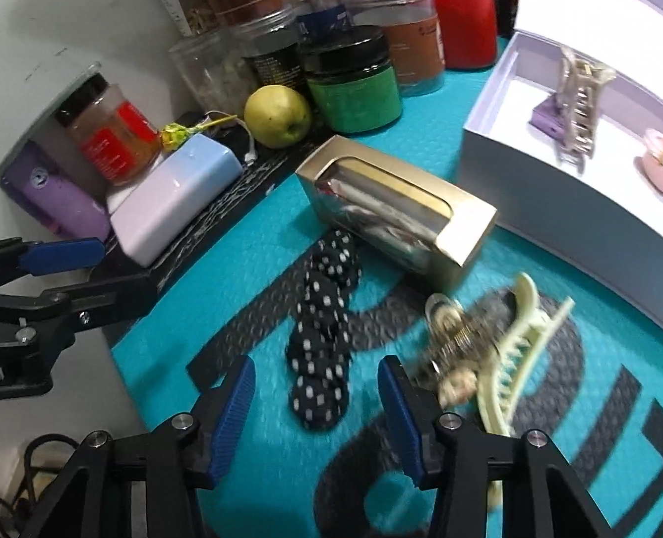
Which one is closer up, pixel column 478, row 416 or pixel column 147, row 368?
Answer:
pixel column 478, row 416
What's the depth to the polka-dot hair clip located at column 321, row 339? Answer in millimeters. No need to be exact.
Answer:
139
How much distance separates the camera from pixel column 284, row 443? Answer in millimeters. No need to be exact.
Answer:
134
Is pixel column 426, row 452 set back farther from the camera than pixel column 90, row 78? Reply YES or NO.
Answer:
NO
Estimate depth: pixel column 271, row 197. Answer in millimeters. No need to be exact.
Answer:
221
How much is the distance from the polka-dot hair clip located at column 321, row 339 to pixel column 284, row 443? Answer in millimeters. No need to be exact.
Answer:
57
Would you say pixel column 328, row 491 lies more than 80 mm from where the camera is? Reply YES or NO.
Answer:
YES
